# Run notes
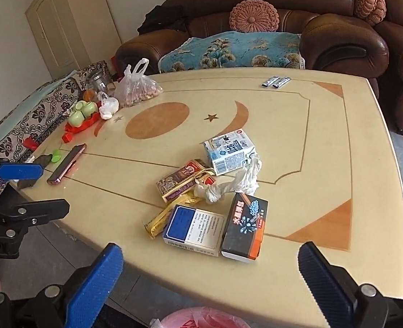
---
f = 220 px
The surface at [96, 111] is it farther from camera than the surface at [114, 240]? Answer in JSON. {"estimate": true}
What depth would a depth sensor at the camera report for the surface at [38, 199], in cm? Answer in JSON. {"estimate_cm": 54}
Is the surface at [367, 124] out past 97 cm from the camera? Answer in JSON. {"estimate": false}
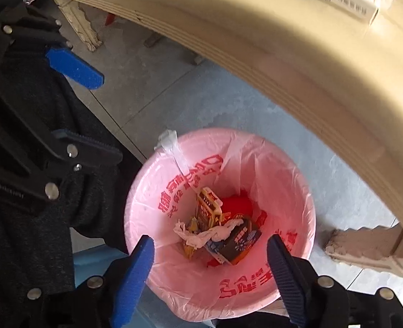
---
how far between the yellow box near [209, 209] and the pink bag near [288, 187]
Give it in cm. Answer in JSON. {"estimate_cm": 19}
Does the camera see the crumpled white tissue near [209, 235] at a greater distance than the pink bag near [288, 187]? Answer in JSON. {"estimate": true}
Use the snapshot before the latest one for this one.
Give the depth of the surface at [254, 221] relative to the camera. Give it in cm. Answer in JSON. {"estimate_cm": 30}
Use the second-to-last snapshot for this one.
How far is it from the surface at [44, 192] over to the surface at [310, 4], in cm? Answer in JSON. {"estimate_cm": 186}
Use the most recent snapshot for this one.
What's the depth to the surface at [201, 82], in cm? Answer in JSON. {"estimate_cm": 67}
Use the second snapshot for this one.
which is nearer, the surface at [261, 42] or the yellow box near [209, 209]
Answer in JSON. {"estimate": "surface at [261, 42]"}
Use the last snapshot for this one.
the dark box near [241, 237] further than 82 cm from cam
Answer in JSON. {"estimate": false}
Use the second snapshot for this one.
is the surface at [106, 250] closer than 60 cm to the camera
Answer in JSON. {"estimate": true}
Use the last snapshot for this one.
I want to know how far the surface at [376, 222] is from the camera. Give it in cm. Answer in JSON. {"estimate_cm": 47}
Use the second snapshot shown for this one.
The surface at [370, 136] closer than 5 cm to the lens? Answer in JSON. {"estimate": false}
